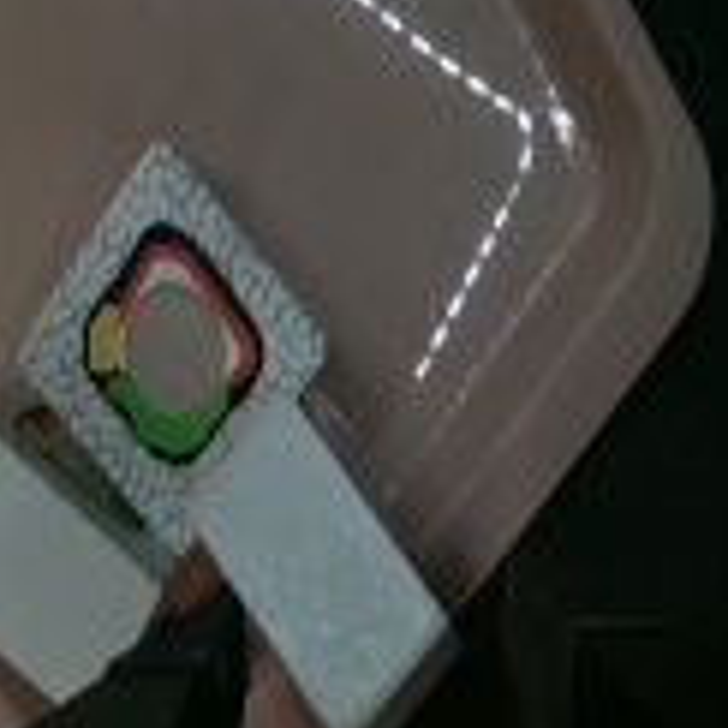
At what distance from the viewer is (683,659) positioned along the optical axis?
10.7 cm

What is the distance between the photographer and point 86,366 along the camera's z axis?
162 millimetres

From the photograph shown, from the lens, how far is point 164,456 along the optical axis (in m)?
0.163

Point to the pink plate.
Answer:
(343, 44)

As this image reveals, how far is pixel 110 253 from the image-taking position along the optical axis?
0.163m

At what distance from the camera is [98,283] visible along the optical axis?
163 mm
